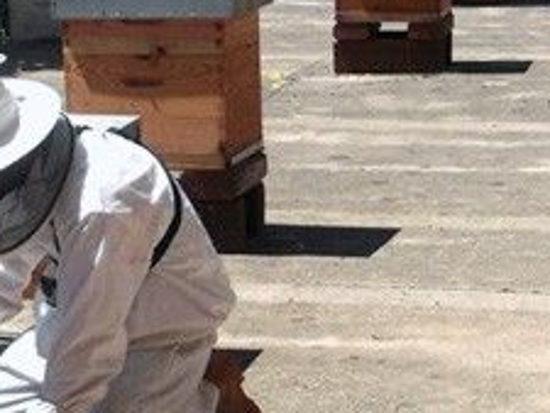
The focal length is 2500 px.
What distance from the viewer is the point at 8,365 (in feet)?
26.1

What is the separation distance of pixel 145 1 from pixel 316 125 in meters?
4.81

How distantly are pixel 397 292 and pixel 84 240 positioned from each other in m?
3.86

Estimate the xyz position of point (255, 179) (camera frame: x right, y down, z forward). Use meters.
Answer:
(-0.09, -0.12, 11.67)

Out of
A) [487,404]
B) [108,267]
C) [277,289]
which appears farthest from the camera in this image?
[277,289]

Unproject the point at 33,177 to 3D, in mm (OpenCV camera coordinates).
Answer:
(-666, -82, 6880)

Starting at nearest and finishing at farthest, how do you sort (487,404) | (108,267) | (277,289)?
(108,267)
(487,404)
(277,289)

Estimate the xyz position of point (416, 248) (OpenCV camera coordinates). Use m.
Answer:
(0.65, 0.19, 11.65)

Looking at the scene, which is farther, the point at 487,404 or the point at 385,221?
the point at 385,221

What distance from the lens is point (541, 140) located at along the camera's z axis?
14.9 meters

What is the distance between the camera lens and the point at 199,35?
1097 centimetres

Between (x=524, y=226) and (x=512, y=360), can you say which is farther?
(x=524, y=226)

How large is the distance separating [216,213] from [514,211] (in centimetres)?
177

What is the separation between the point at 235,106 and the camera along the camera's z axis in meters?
11.3

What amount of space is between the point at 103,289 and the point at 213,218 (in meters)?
4.52

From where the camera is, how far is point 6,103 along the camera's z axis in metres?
6.85

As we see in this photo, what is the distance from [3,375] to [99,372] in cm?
98

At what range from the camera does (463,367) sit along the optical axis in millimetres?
9296

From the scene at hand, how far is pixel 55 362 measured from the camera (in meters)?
6.99

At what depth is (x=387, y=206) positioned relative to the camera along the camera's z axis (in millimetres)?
12752

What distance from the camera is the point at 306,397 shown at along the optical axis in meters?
8.95

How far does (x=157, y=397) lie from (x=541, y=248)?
4287 millimetres
